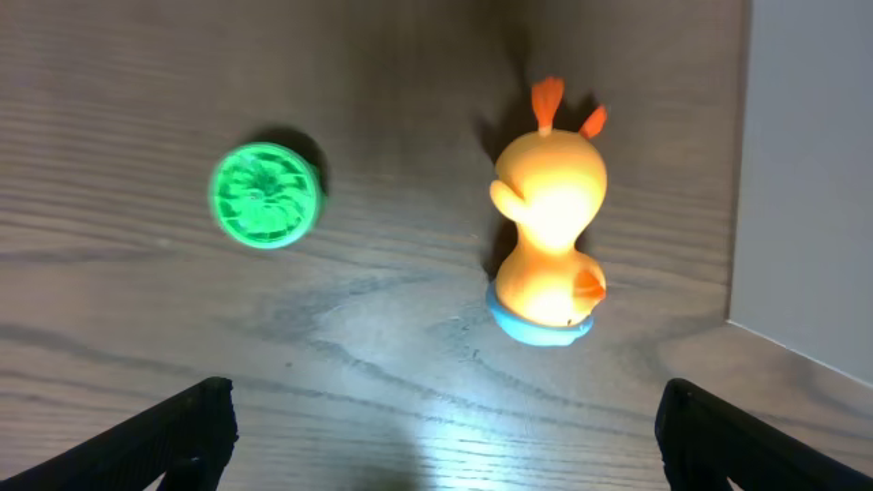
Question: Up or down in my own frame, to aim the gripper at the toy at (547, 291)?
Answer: down

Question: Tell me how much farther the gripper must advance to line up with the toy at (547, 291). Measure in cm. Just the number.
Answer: 10.2

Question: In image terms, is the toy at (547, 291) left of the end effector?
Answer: No.

